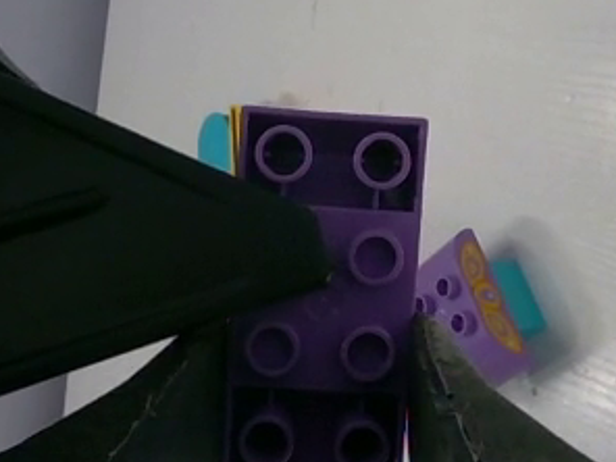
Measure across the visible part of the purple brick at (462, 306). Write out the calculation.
True size ~ 5.7 cm
Edges: (436, 253), (501, 383)
Size in pixels = sqrt((501 - 436)**2 + (383 - 253)**2) = 145 px
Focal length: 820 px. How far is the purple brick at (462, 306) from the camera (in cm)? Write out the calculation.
Distance from the camera = focal length * true size / size in pixels = 820 * 5.7 / 145 = 32.2 cm
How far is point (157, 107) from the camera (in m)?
0.612
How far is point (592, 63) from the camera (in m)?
0.317
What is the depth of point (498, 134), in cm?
35.3
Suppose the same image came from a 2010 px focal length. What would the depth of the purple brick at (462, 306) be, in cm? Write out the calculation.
Distance from the camera = focal length * true size / size in pixels = 2010 * 5.7 / 145 = 79.0 cm
